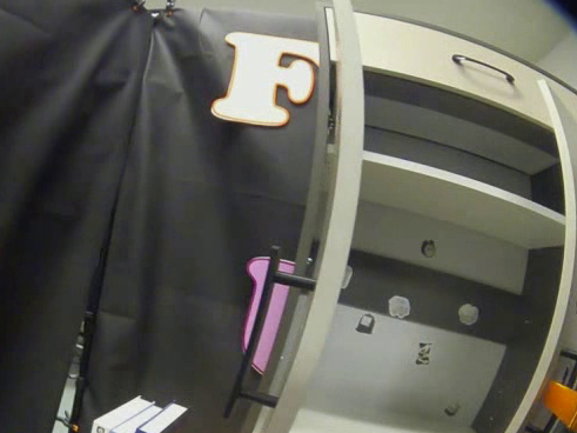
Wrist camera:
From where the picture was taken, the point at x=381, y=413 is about 0.629 m away.
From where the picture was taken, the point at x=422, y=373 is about 0.696 m away.
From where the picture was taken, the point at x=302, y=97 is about 0.807 m away.
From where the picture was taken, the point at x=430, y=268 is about 0.748 m away.
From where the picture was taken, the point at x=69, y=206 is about 0.621 m away.
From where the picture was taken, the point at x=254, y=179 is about 0.790 m away.
